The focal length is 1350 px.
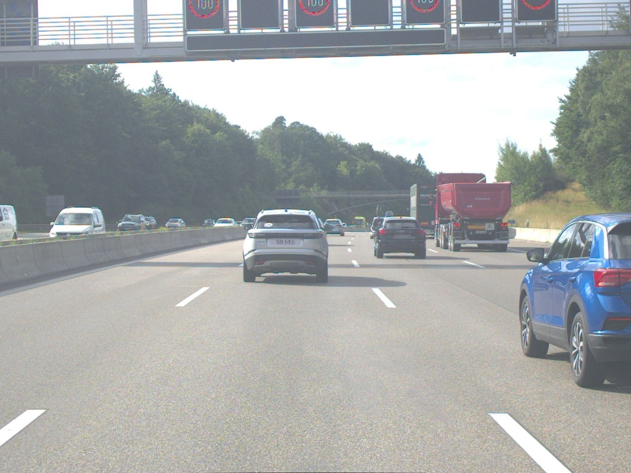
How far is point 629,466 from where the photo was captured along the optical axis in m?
8.25

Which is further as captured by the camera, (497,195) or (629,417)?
(497,195)

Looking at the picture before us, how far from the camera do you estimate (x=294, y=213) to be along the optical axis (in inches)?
1130

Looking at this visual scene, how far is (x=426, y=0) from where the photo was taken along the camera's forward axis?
153 ft

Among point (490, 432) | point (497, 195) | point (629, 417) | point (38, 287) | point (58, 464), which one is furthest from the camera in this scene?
point (497, 195)

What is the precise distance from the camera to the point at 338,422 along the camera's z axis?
9999 millimetres

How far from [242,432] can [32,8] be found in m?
41.9

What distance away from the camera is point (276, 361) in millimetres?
14177

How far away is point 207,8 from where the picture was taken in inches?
1845

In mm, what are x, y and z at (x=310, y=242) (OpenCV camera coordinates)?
(-91, 131, 28393)

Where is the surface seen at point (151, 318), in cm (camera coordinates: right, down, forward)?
(-239, 119, 1971)

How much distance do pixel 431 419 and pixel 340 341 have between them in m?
6.40

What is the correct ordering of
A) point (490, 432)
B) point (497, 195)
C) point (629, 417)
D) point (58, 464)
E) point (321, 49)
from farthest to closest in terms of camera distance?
point (497, 195) → point (321, 49) → point (629, 417) → point (490, 432) → point (58, 464)

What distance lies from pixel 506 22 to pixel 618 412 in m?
37.4

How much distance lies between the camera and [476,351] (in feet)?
50.1

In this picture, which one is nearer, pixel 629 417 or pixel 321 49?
pixel 629 417

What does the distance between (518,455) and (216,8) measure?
3941 cm

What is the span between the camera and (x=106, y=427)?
960 centimetres

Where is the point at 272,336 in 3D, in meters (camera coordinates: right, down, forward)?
(-0.54, 1.25, 16.92)

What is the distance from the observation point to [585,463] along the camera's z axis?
837cm

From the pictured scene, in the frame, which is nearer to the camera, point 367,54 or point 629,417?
point 629,417

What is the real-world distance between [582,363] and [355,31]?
114 feet

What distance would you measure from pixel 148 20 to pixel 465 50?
1131 centimetres
